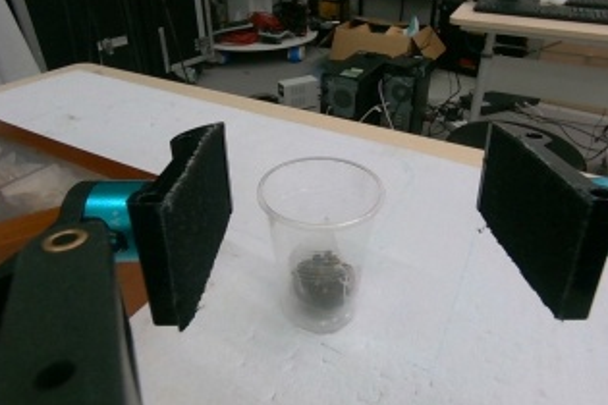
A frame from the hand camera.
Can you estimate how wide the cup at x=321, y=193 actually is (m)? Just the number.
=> 0.05
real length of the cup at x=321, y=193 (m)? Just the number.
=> 0.10
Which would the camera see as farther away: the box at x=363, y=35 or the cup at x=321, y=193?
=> box
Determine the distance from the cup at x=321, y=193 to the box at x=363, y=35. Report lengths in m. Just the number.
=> 2.49
